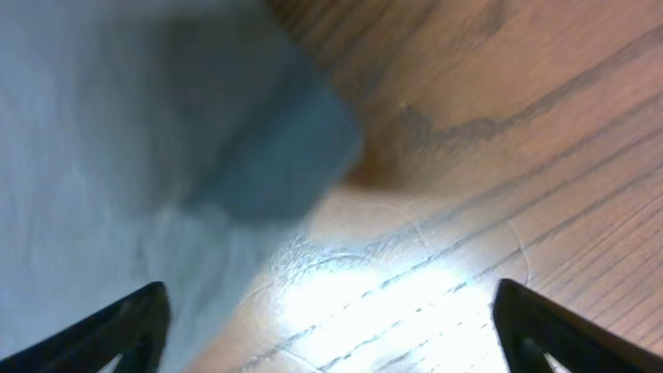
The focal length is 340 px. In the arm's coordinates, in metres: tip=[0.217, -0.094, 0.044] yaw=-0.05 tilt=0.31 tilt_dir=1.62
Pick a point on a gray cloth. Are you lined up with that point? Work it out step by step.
Gray cloth: at (180, 136)
Where the gripper would land: (333, 247)
Offset right in the image ≈ -0.067 m
Offset up in the image ≈ 0.050 m
Image right, in the arm's axes = (cos(yaw), sin(yaw)) = (cos(-0.05), sin(-0.05)) = (0.999, -0.050)
Image up, in the arm's axes = (-sin(yaw), cos(yaw)) = (0.050, 0.999)
Move = offset right · image right + offset up · image up = -0.067 · (0.999, -0.050) + 0.050 · (0.050, 0.999) = (-0.064, 0.053) m
New position = tip + move = (0.217, -0.094) + (-0.064, 0.053) = (0.153, -0.041) m
Distance to move = √((-0.064)² + 0.053²) = 0.083 m
Lined up (within 0.02 m)? 0.083 ≥ 0.02, so no
